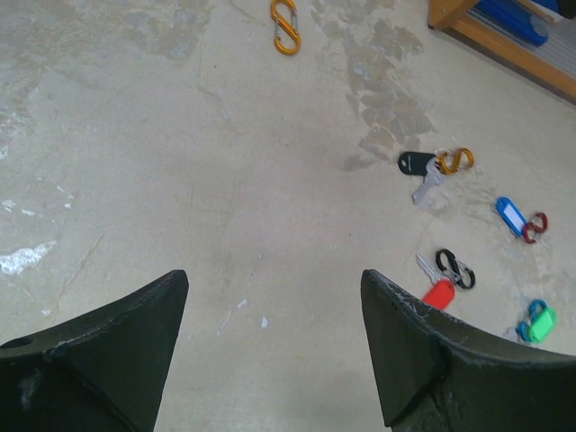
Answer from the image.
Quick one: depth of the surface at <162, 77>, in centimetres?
24.9
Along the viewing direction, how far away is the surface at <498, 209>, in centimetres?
36.3
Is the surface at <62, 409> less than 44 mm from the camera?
nope
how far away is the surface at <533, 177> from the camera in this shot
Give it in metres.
0.396
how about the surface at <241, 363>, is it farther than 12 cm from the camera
yep
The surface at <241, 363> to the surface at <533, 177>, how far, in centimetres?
37.7
